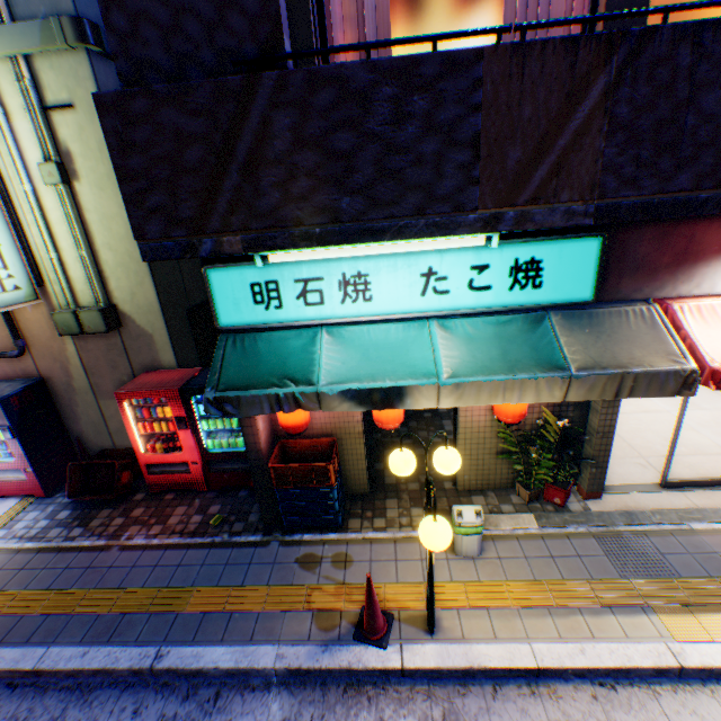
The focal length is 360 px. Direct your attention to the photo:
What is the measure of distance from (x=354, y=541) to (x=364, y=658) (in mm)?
1526

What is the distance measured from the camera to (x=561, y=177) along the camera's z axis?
2752 millimetres

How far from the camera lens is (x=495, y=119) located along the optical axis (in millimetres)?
2635

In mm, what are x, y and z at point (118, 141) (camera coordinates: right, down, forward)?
(-1870, -1695, 2789)

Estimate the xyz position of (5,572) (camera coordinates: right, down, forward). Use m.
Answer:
(-5.21, 3.11, 5.29)

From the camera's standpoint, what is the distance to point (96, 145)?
542 centimetres

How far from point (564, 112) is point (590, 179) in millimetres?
522

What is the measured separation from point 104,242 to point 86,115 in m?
1.79

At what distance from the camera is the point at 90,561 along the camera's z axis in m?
5.35

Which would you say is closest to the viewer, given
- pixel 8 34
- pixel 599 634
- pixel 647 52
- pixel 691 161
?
pixel 647 52

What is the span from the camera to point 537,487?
5562 mm

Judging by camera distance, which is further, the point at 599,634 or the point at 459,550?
the point at 459,550

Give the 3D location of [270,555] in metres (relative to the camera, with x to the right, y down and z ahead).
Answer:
(-1.29, 2.81, 5.18)

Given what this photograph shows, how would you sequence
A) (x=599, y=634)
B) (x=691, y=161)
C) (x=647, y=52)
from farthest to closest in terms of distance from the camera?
(x=599, y=634) > (x=691, y=161) > (x=647, y=52)

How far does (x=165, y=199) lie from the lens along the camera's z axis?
293 centimetres

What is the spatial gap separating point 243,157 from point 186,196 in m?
0.58

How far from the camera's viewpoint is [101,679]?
13.3 feet

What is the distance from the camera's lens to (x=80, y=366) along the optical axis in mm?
6809

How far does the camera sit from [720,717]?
336 centimetres

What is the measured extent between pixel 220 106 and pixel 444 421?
6999 mm

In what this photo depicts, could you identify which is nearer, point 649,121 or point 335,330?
point 649,121

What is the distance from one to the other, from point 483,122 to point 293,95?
1.41 meters

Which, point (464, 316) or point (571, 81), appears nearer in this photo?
point (571, 81)
